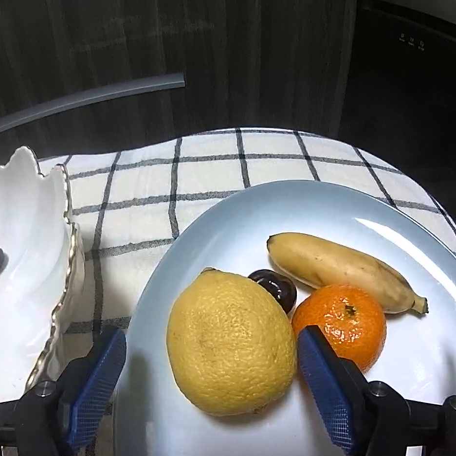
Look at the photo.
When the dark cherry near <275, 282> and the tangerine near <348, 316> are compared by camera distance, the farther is the dark cherry.
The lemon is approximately 4.8cm in width.
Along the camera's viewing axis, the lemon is 10.4cm out.
